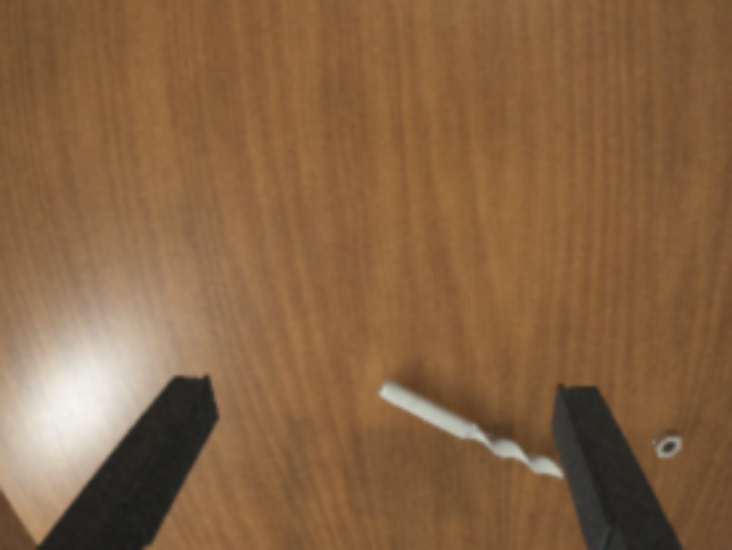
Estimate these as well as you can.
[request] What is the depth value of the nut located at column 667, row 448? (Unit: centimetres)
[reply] 22.1
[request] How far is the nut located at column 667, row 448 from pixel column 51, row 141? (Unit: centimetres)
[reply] 33.2
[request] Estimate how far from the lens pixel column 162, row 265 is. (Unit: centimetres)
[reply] 22.0
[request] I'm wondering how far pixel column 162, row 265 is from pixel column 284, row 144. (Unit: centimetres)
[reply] 8.0
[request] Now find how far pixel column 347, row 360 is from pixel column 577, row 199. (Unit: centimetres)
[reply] 11.8
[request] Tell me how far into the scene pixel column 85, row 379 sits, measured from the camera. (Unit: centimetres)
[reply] 25.6
